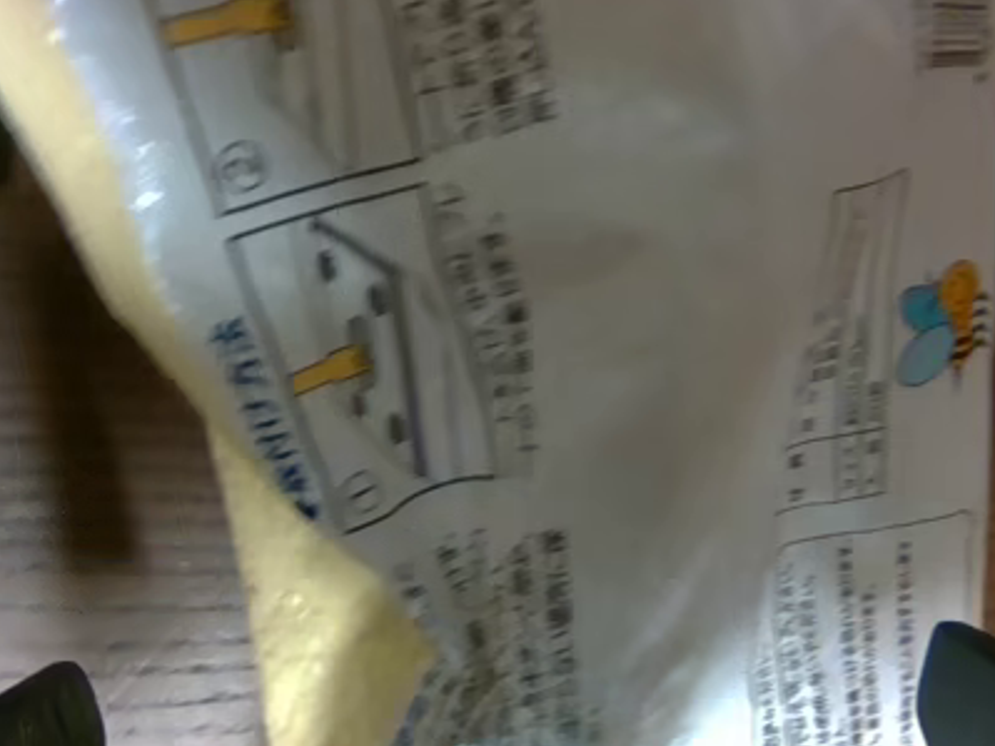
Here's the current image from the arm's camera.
Which way should a wrist camera swing, left or right, to re-center its view from the white packet located at column 569, row 220 to the barcode located at column 968, row 51?
Right.
Going sideways from the left border of the picture to the barcode located at column 968, row 51, would the path cross the white packet located at column 569, row 220's horizontal position?
Yes.
